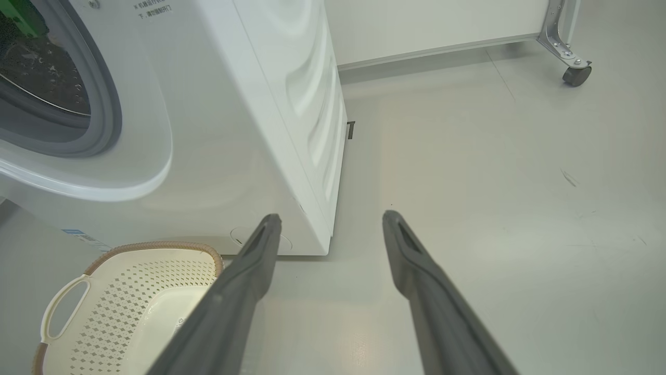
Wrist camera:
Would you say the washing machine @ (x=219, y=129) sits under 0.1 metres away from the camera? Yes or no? No
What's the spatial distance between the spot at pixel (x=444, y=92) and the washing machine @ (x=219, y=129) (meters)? 0.726
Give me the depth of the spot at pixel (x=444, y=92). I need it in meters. 0.779
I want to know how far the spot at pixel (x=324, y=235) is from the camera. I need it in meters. 0.450
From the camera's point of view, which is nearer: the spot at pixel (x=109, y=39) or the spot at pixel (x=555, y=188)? spot at pixel (x=109, y=39)
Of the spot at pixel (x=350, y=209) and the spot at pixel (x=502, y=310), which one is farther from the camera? spot at pixel (x=350, y=209)
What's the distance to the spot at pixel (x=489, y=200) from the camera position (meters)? 0.509
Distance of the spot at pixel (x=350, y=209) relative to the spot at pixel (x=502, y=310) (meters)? 0.316
